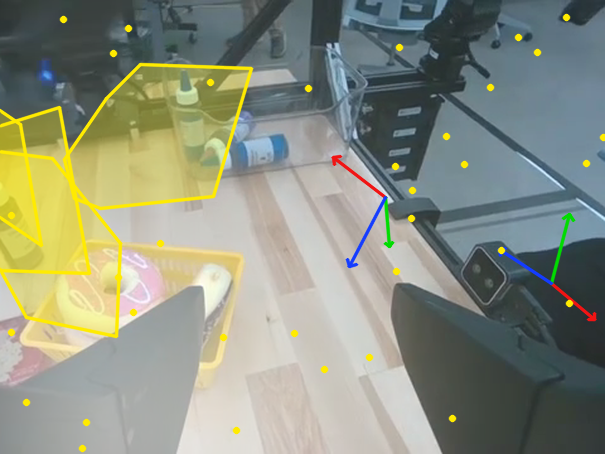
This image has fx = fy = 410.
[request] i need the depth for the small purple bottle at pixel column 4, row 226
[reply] 0.36 metres
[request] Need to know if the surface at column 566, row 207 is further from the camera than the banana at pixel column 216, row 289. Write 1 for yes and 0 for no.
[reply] 1
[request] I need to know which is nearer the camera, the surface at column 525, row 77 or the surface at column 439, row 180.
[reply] The surface at column 439, row 180
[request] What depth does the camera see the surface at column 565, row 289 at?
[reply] 0.53 metres
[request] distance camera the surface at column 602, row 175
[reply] 2.21 metres
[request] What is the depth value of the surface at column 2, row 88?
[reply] 0.23 metres
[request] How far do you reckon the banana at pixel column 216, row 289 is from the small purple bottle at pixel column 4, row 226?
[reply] 0.23 metres
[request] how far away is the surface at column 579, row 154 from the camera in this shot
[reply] 2.35 metres
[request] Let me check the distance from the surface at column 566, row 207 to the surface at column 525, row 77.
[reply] 1.64 metres
